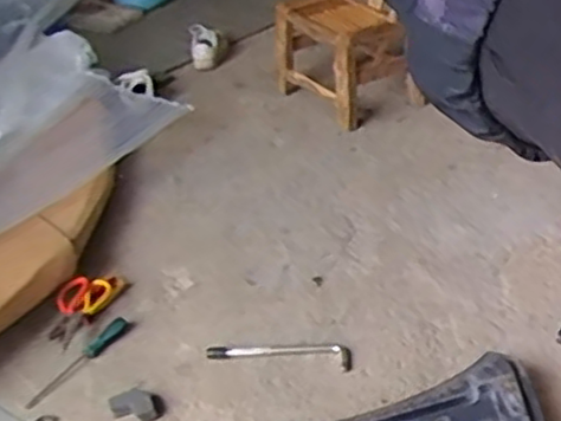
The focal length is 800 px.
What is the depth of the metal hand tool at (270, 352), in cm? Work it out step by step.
Edge pixels: (207, 347), (352, 361)
Physical size across the line of sight ≈ 29.4 cm
Size in the image = √((352 - 207)² + (361 - 347)²) = 146 px
Distance = focal length · physical size / size in the image = 800 · 29.4 / 146 = 161.1 cm
